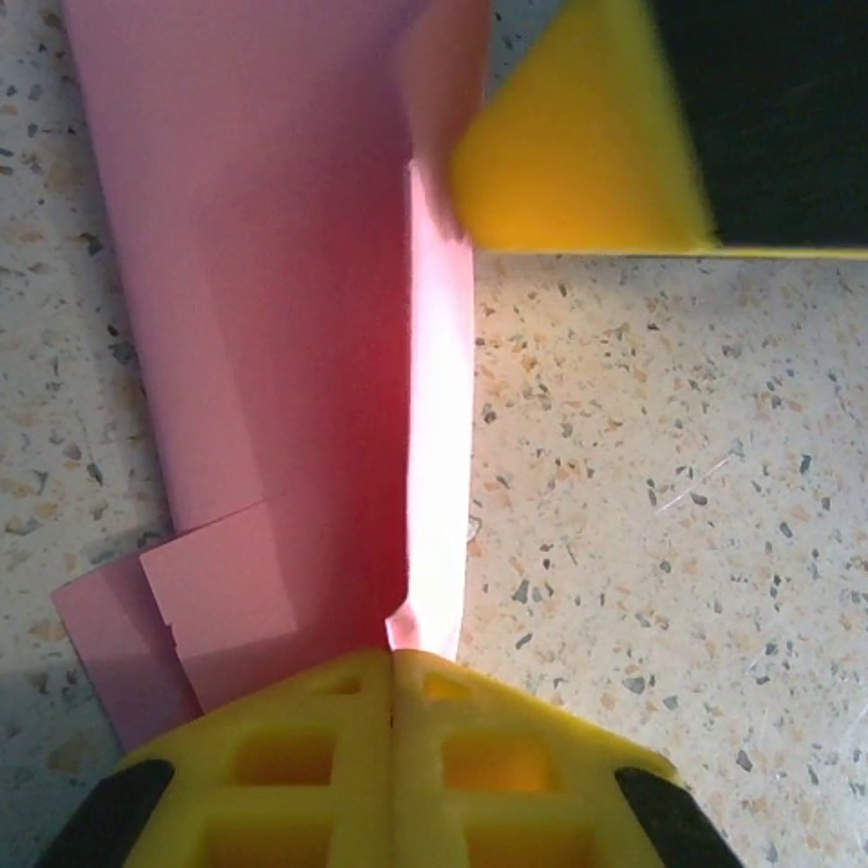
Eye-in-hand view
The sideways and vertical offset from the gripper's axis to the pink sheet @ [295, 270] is 1.5 centimeters left and 4.6 centimeters up.
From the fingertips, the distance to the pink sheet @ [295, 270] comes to 6.3 centimeters.
